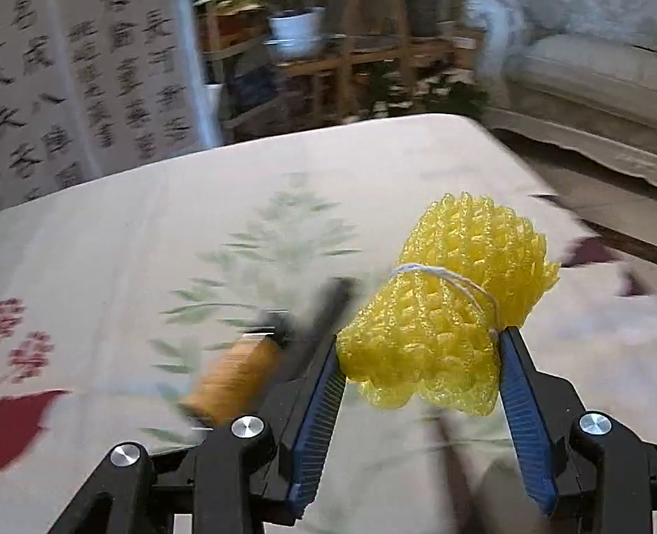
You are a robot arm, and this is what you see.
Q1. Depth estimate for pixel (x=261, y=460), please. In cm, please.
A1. 7.6

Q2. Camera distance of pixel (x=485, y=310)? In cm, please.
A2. 10.7

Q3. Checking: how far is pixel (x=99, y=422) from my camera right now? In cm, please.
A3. 19.9

